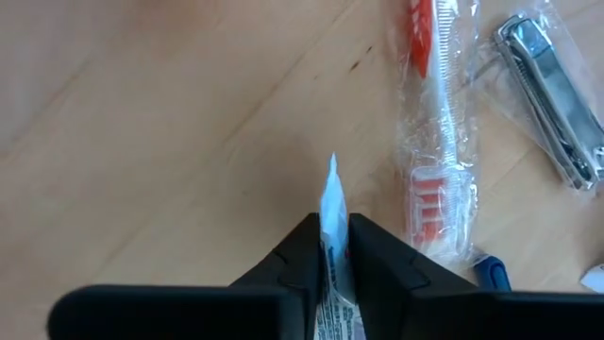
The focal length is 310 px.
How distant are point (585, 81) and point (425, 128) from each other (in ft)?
0.26

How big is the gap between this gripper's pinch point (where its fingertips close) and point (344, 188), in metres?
0.02

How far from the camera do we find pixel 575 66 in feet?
0.43

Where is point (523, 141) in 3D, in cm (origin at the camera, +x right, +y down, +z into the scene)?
(9.6, -1.4, 13.3)

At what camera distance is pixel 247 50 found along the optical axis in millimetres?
103

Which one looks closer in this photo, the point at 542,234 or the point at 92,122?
the point at 92,122

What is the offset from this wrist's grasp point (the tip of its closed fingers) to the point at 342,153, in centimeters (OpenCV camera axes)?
(0.4, -2.7, 0.8)

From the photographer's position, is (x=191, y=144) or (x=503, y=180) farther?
(x=503, y=180)

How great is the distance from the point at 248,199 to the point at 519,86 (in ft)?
0.38

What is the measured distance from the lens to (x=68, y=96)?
0.314ft

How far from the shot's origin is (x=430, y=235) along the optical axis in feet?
0.42

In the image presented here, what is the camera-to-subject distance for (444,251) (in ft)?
0.43

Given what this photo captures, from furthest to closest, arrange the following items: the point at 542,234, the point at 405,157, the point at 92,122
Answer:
the point at 542,234
the point at 405,157
the point at 92,122

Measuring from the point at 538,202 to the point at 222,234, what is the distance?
0.472 feet

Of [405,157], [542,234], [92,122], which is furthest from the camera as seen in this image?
[542,234]

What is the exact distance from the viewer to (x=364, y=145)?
0.390 feet

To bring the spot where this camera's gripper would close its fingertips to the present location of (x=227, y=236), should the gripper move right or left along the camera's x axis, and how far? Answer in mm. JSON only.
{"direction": "left", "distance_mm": 39}

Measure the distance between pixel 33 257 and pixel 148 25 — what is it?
8.8 cm

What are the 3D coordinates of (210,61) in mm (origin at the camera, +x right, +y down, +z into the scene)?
(-31, -37, 102)

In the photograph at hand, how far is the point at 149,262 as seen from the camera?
11.2 centimetres

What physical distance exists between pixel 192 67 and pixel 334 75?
49mm

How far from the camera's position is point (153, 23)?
0.315ft

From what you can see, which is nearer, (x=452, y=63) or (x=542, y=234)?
(x=452, y=63)

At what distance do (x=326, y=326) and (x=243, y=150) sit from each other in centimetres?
6.4

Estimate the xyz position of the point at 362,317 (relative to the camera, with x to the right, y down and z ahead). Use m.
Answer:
(0.016, 0.041, 0.086)

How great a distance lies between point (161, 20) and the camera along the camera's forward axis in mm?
96

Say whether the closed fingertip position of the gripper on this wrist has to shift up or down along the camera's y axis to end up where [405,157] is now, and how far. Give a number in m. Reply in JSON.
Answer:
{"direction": "up", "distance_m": 0.025}
